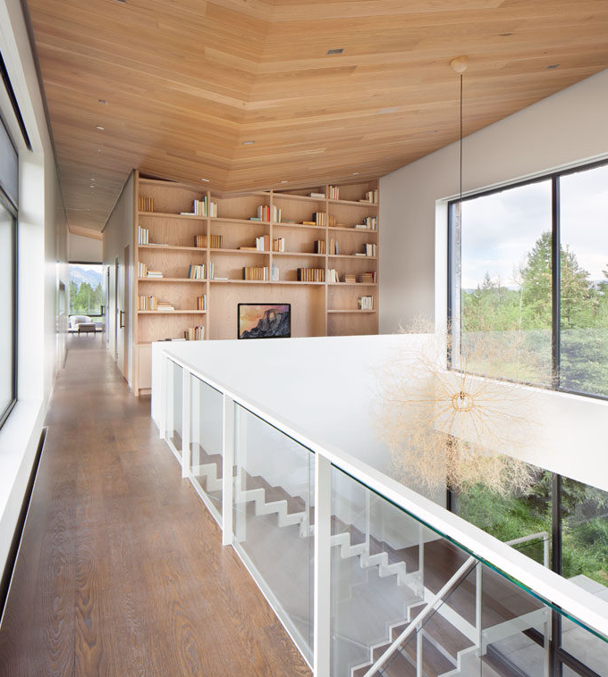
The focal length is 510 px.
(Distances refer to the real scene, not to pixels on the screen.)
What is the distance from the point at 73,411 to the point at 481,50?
551 cm

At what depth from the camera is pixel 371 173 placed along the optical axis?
795 cm

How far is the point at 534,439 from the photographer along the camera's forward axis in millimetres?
5497

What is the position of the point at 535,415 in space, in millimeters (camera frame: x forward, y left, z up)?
(5482, -2509, -843)

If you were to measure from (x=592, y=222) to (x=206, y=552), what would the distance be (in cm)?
468

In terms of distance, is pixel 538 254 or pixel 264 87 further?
pixel 538 254

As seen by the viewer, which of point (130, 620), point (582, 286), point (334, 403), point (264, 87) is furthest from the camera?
point (334, 403)

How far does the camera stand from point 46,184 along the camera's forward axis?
16.4 feet

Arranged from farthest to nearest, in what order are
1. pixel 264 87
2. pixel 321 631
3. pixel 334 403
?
pixel 334 403 > pixel 264 87 > pixel 321 631

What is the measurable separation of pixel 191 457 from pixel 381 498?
263 centimetres

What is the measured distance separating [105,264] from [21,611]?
42.8 feet

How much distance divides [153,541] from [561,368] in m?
4.43

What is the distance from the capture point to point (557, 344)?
5344 millimetres

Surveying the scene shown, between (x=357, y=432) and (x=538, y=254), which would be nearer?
(x=538, y=254)

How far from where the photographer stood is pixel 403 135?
6118 mm

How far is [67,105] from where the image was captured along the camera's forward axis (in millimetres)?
5039

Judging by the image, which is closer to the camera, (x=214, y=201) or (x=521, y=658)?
(x=521, y=658)

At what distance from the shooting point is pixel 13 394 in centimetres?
428

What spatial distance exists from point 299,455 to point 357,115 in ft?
14.0

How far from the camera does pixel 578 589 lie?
793mm

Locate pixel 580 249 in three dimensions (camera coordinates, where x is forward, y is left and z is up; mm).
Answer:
(5151, -2785, 890)

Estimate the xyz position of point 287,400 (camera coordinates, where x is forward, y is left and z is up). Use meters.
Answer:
(6.00, 0.19, -0.74)

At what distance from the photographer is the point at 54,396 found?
22.8ft
